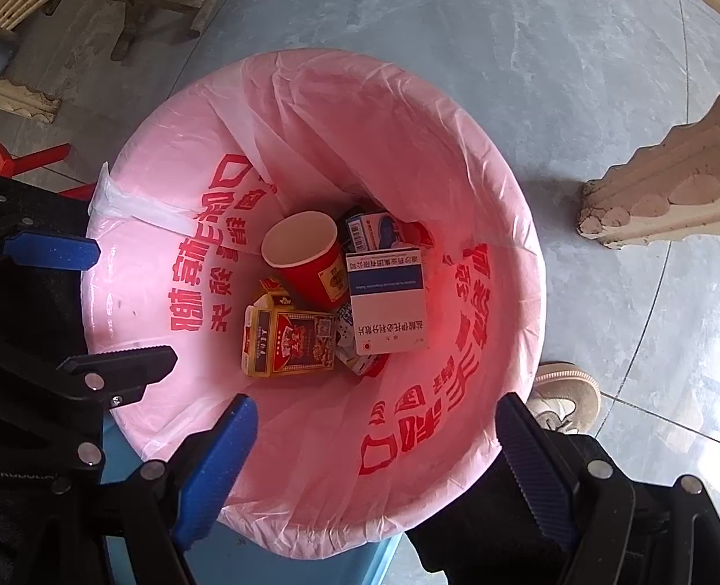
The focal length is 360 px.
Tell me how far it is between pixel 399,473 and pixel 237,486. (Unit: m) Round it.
They're about 0.10 m apart.

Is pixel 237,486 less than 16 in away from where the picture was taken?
yes

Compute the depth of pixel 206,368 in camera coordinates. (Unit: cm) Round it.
26 cm or so.

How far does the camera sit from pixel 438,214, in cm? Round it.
It's about 21 cm away.

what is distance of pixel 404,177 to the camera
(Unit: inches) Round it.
That's 8 in.

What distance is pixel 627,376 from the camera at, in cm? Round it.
35 cm or so.

